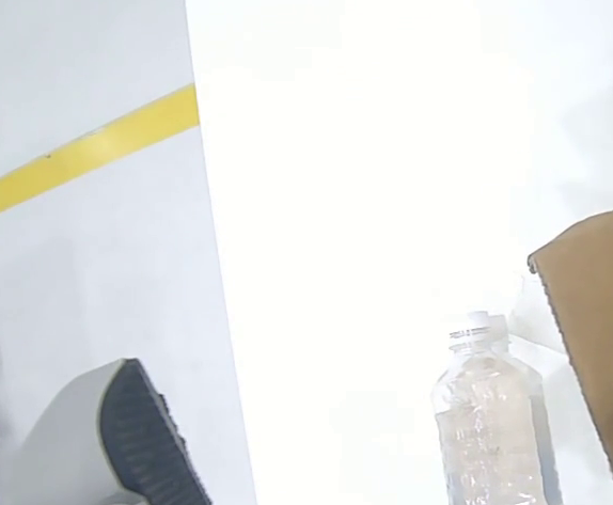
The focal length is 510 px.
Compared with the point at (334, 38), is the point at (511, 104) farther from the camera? no
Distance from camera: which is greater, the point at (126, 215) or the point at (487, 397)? the point at (126, 215)
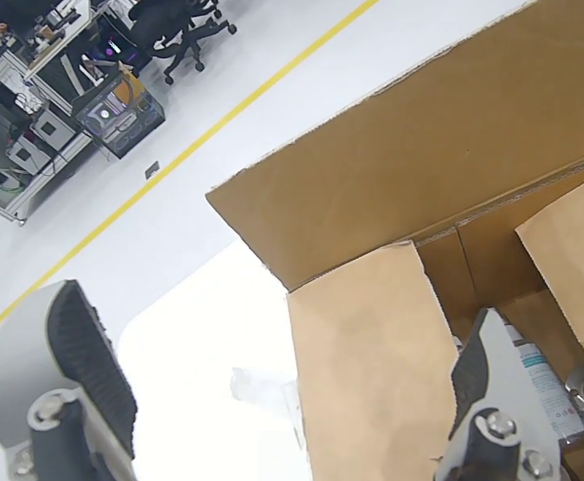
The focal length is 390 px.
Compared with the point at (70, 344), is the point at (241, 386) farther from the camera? yes
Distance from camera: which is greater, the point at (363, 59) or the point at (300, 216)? the point at (363, 59)
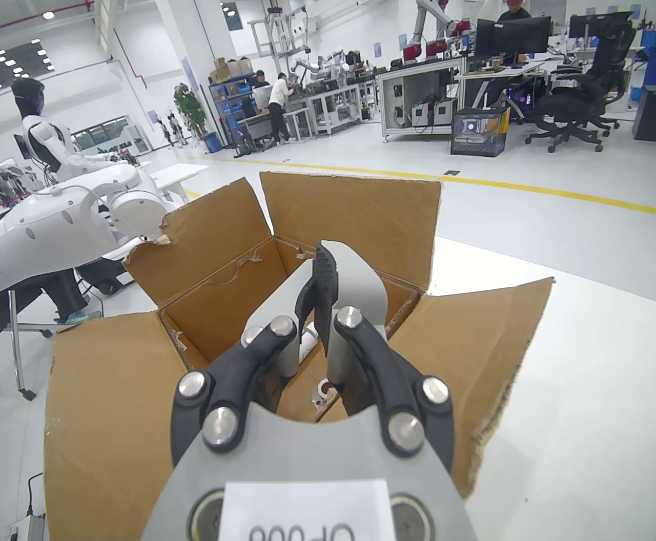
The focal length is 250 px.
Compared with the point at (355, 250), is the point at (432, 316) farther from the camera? no
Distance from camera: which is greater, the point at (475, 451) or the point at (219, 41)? the point at (219, 41)
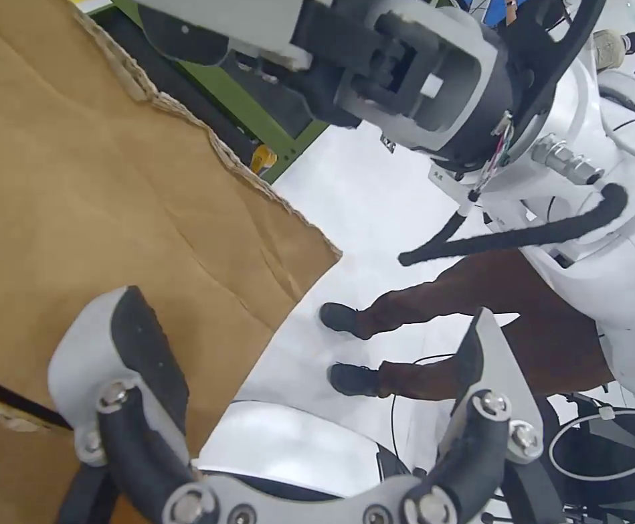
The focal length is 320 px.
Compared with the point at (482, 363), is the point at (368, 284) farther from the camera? yes
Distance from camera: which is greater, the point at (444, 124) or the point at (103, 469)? the point at (444, 124)
